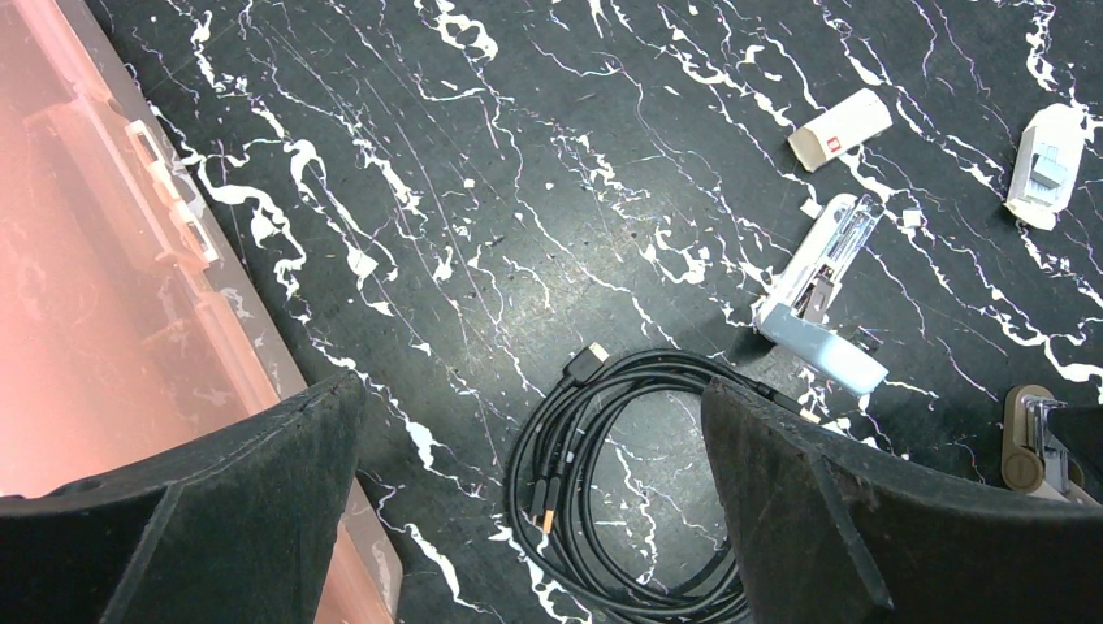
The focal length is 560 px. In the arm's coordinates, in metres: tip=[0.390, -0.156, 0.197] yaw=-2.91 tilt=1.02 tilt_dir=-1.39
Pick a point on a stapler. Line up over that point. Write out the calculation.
Stapler: at (820, 293)
Going straight down, the gripper lands at: (510, 392)
Error right in the picture ≈ 0.172 m
Error up in the picture ≈ 0.056 m
Picture right, in the arm's axes = (cos(yaw), sin(yaw)) = (cos(-2.91), sin(-2.91)) = (-0.973, -0.230)
Picture up, in the arm's axes = (-sin(yaw), cos(yaw)) = (0.230, -0.973)
Move = error right × picture right + error up × picture up = 0.172 × (-0.973, -0.230) + 0.056 × (0.230, -0.973) = (-0.154, -0.094) m
Goal = tip + move = (0.390, -0.156) + (-0.154, -0.094) = (0.236, -0.250) m
Distance to move = √((-0.154)² + (-0.094)²) = 0.180 m
Lined up to begin with (within 0.02 m)? 0.180 ≥ 0.02, so no
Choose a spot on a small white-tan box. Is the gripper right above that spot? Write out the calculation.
Small white-tan box: at (839, 130)
Going straight down, the gripper lands at: (510, 392)
Error right in the picture ≈ 0.198 m
Error up in the picture ≈ 0.158 m
Picture right, in the arm's axes = (cos(yaw), sin(yaw)) = (cos(-2.91), sin(-2.91)) = (-0.973, -0.230)
Picture up, in the arm's axes = (-sin(yaw), cos(yaw)) = (0.230, -0.973)
Move = error right × picture right + error up × picture up = 0.198 × (-0.973, -0.230) + 0.158 × (0.230, -0.973) = (-0.156, -0.199) m
Goal = tip + move = (0.390, -0.156) + (-0.156, -0.199) = (0.234, -0.355) m
Distance to move = √((-0.156)² + (-0.199)²) = 0.253 m
Lined up (within 0.02 m)? 0.253 ≥ 0.02, so no
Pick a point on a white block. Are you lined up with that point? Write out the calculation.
White block: at (1047, 163)
Going straight down, the gripper lands at: (510, 392)
Error right in the picture ≈ 0.342 m
Error up in the picture ≈ 0.146 m
Picture right, in the arm's axes = (cos(yaw), sin(yaw)) = (cos(-2.91), sin(-2.91)) = (-0.973, -0.230)
Picture up, in the arm's axes = (-sin(yaw), cos(yaw)) = (0.230, -0.973)
Move = error right × picture right + error up × picture up = 0.342 × (-0.973, -0.230) + 0.146 × (0.230, -0.973) = (-0.299, -0.221) m
Goal = tip + move = (0.390, -0.156) + (-0.299, -0.221) = (0.091, -0.377) m
Distance to move = √((-0.299)² + (-0.221)²) = 0.372 m
Lined up (within 0.02 m)? 0.372 ≥ 0.02, so no
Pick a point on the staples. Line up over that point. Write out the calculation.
Staples: at (1041, 419)
Going straight down, the gripper lands at: (510, 392)
Error right in the picture ≈ 0.314 m
Error up in the picture ≈ -0.015 m
Picture right, in the arm's axes = (cos(yaw), sin(yaw)) = (cos(-2.91), sin(-2.91)) = (-0.973, -0.230)
Picture up, in the arm's axes = (-sin(yaw), cos(yaw)) = (0.230, -0.973)
Move = error right × picture right + error up × picture up = 0.314 × (-0.973, -0.230) + (-0.015) × (0.230, -0.973) = (-0.309, -0.058) m
Goal = tip + move = (0.390, -0.156) + (-0.309, -0.058) = (0.081, -0.214) m
Distance to move = √((-0.309)² + (-0.058)²) = 0.314 m
Lined up to begin with (within 0.02 m)? 0.314 ≥ 0.02, so no
